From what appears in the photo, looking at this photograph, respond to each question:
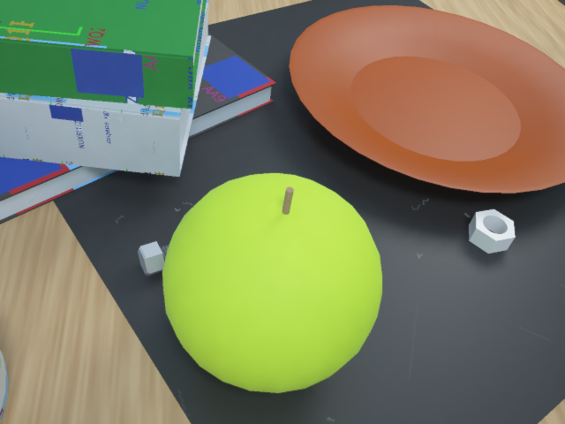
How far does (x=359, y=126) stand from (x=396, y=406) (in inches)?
6.43

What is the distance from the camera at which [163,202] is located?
11.05 inches

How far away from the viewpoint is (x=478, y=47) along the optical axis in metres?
0.403

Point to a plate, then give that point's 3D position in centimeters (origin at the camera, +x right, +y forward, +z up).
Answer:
(436, 96), at (9.9, 36.8, 7.4)

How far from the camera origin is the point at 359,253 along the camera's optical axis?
0.187 m

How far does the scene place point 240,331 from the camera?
0.573ft

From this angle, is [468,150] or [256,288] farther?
[468,150]

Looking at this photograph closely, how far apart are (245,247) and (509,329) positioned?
14.3 cm

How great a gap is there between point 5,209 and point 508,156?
0.268m

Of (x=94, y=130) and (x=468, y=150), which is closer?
(x=94, y=130)

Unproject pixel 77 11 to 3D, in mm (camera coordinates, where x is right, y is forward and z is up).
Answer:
(-89, 248, 87)

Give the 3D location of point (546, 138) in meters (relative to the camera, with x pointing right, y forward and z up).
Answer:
(0.158, 0.342, 0.044)

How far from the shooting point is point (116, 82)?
24.3 centimetres

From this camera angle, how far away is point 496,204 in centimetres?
31.0

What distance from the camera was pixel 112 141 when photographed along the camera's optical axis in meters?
0.260

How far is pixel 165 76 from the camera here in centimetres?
24.1

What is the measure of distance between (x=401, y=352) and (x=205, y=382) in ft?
0.270

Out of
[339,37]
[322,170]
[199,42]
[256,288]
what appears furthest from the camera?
[339,37]
